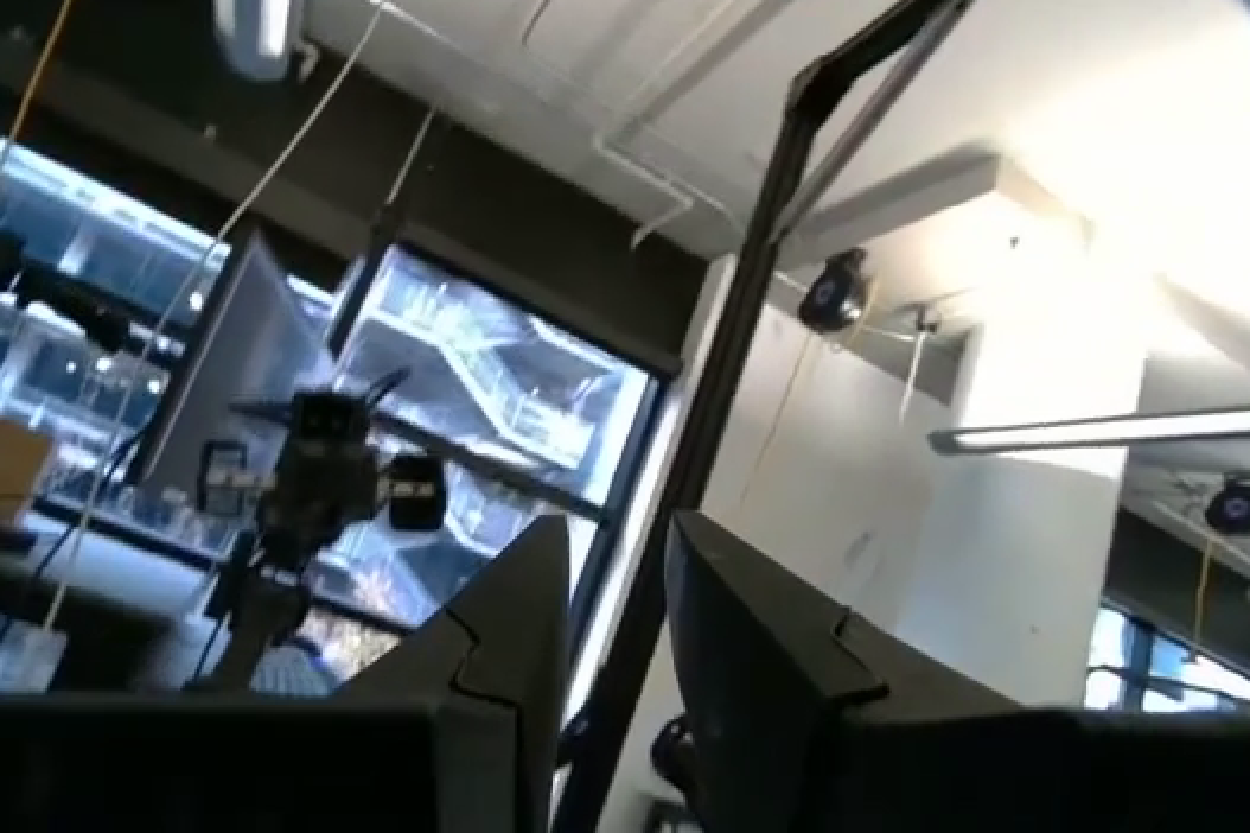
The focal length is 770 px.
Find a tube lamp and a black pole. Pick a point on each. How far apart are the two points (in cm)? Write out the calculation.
Tube lamp: at (257, 22), depth ≈ 231.8 cm
Black pole: at (722, 350), depth ≈ 85.2 cm
Offset across the image ≈ 152.9 cm
Depth offset = 231.8 - 85.2 = 146.6 cm
Total distance = sqrt(offset across the image^2 + depth offset^2) = sqrt(152.9^2 + 146.6^2) = 211.8 cm
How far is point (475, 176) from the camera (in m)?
3.65
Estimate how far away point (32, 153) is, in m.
3.24
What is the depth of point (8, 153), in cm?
321.7
